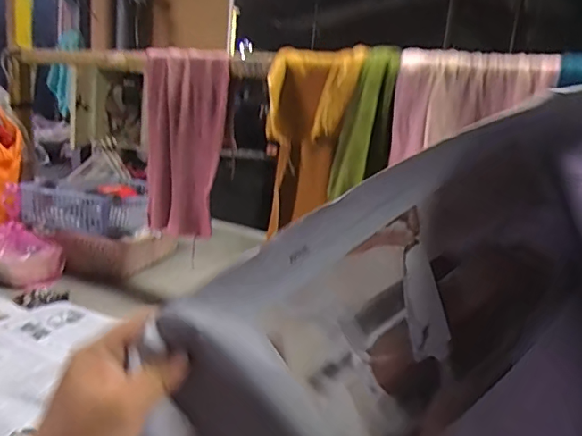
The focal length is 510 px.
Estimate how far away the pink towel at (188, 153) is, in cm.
97.4
